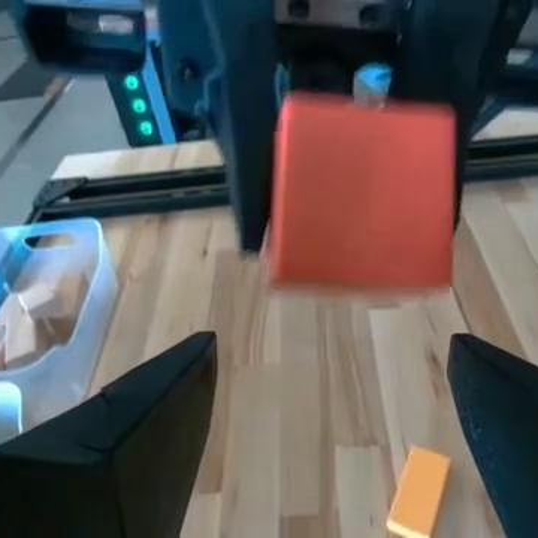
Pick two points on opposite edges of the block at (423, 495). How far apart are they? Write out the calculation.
Physical size ≈ 2.9 cm
Edges: (398, 488), (439, 500)
Apparent size = sqrt((439 - 398)^2 + (500 - 488)^2) = 43 px
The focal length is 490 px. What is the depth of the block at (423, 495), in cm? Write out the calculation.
Depth = focal length * physical size / apparent size = 490 * 2.9 / 43 = 33.0 cm
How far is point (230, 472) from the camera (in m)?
0.373
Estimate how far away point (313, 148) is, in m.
0.084
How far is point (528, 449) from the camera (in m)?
0.078
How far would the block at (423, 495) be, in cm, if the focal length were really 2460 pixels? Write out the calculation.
Depth = focal length * physical size / apparent size = 2460 * 2.9 / 43 = 165.9 cm
